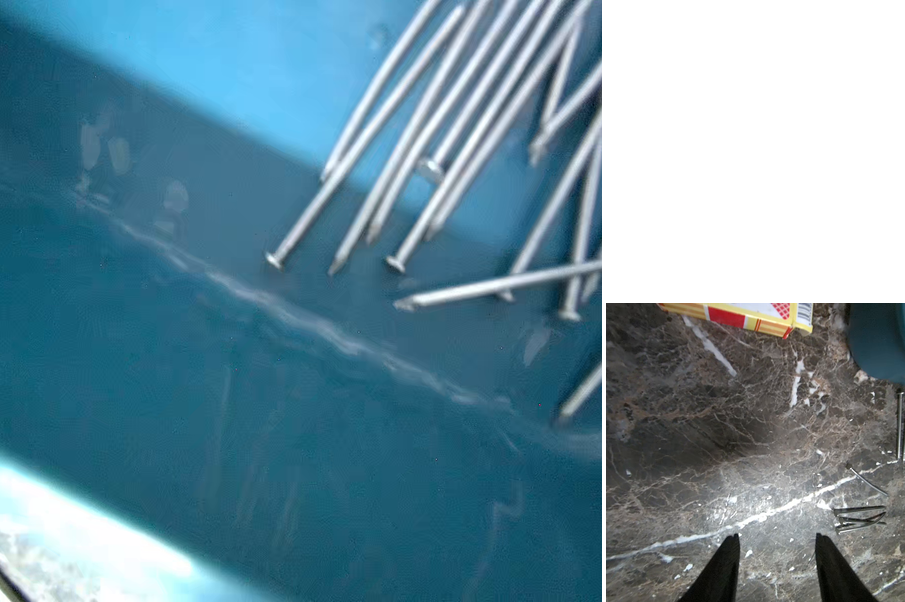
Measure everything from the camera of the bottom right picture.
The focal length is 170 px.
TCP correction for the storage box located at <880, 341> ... Right 7 cm; up 10 cm
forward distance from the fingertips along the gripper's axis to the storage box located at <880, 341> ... 7 cm
